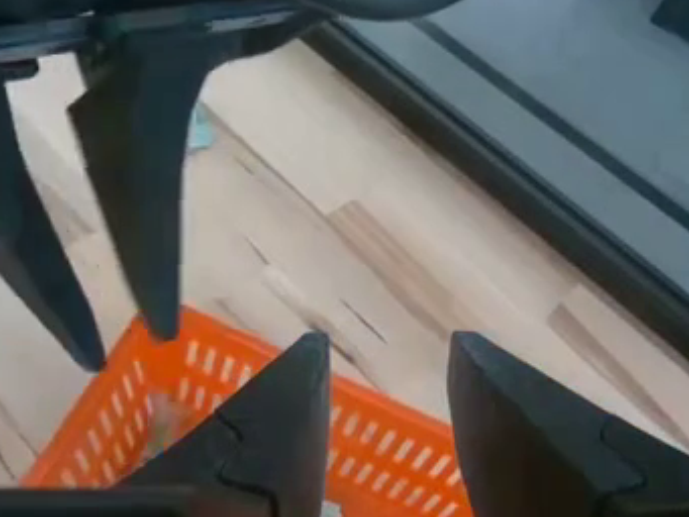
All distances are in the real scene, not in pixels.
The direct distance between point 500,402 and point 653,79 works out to 2.47 m.
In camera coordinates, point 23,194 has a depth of 0.15 m.
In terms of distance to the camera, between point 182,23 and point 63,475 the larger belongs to point 63,475.
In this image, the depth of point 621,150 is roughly 1.97 m.
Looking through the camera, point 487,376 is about 0.09 m away.
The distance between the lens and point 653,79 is 2.24 m.
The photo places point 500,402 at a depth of 0.08 m.
